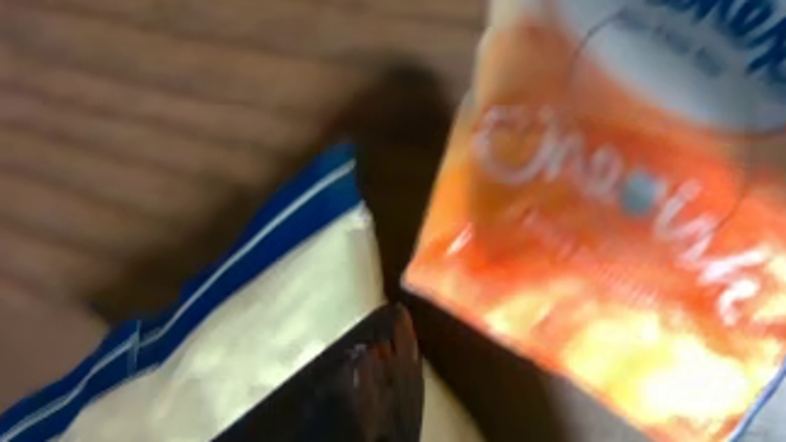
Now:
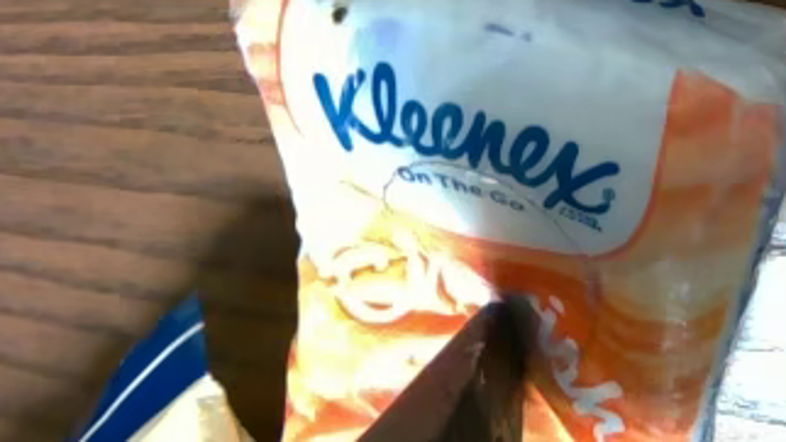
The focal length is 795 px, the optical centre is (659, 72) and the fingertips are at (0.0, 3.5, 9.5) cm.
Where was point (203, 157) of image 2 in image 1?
[351, 29]
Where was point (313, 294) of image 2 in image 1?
[468, 141]
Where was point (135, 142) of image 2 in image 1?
[288, 12]
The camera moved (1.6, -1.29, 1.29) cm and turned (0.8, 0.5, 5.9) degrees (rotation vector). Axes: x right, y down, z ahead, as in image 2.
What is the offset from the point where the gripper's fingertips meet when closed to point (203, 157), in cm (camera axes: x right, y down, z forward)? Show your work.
In image 1: (351, 29)
Lens distortion: small
Without the rotation = (351, 29) rotated by (-0.8, -0.5, -5.9) degrees = (341, 72)
Disparity in x = 341 − 203 = 138 px
Pixels from centre = 341 − 659 = -318 px
Depth = (focal length × move right − pixels from centre × move ahead) ÷ disparity = (795 × 1.6 − (-318) × 1.29) ÷ 138 = (1272 − (-410.22)) ÷ 138 = 1682.22 ÷ 138 = 12.2 cm
Right of the camera = (x − centre x) × depth ÷ focal length = (203 − 659) × 12.2 ÷ 795 = -7.0 cm
Down from the camera = (y − centre y) × depth ÷ focal length = (157 − 72) × 12.2 ÷ 795 = 1.3 cm
Offset = (right, down, depth) − fingertips = (-7.0, 1.3, 12.2) − (0.0, 3.5, 9.5) = (-7.0, -2.2, 2.7) cm
Is that point where the fingertips would close? no
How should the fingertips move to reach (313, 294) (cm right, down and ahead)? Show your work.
In image 1: (468, 141)
Lens distortion: small
Without the rotation = (468, 141) rotated by (-0.8, -0.5, -5.9) degrees = (469, 172)
Disparity in x = 469 − 313 = 156 px
Pixels from centre = 469 − 659 = -190 px
Depth = (focal length × move right − pixels from centre × move ahead) ÷ disparity = (795 × 1.6 − (-190) × 1.29) ÷ 156 = (1272 − (-245.1)) ÷ 156 = 1517.1 ÷ 156 = 9.7 cm
Right of the camera = (x − centre x) × depth ÷ focal length = (313 − 659) × 9.7 ÷ 795 = -4.2 cm
Down from the camera = (y − centre y) × depth ÷ focal length = (294 − 72) × 9.7 ÷ 795 = 2.7 cm
Offset = (right, down, depth) − fingertips = (-4.2, 2.7, 9.7) − (0.0, 3.5, 9.5) = (-4.2, -0.8, 0.2) cm
Is that point where the fingertips would close? maybe
